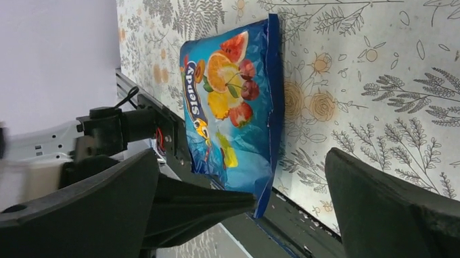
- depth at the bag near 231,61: 30.8 cm
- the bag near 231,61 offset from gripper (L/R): left: 1.2 cm
